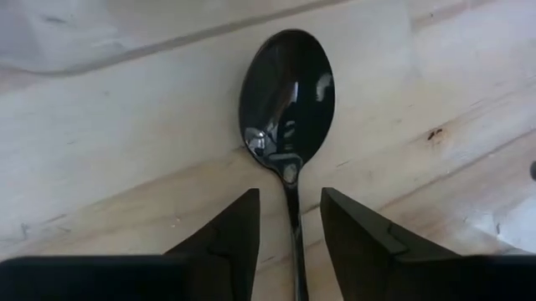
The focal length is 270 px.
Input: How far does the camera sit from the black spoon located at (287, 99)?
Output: Approximately 3.9 in.
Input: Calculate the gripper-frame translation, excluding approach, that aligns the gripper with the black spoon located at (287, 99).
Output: Needs 0.1 in left and 1.6 in up to point at the black spoon located at (287, 99).
